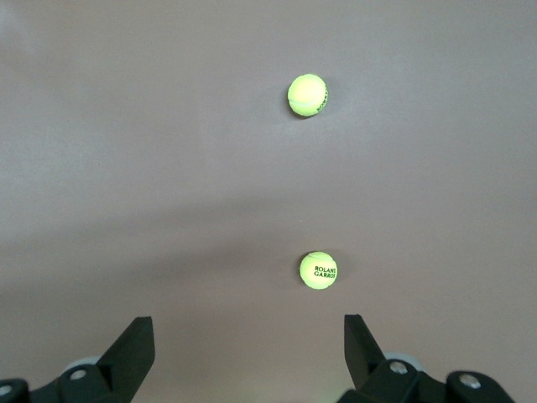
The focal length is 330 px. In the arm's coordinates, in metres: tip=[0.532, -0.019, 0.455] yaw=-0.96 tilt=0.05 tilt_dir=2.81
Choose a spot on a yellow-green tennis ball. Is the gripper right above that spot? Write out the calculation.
Yellow-green tennis ball: at (308, 91)
Going straight down, the gripper lands at: (271, 199)
Error right in the image ≈ 0.062 m
Error up in the image ≈ 0.185 m
Image right, in the arm's axes = (cos(yaw), sin(yaw)) = (cos(-0.96), sin(-0.96)) = (0.574, -0.819)
Image up, in the arm's axes = (-sin(yaw), cos(yaw)) = (0.819, 0.574)
Move = error right × image right + error up × image up = 0.062 × (0.574, -0.819) + 0.185 × (0.819, 0.574) = (0.187, 0.055) m
Target = tip + move = (0.532, -0.019) + (0.187, 0.055) = (0.719, 0.036) m
Distance to move = √(0.187² + 0.055²) = 0.195 m
Lined up (within 0.02 m)? 0.195 ≥ 0.02, so no
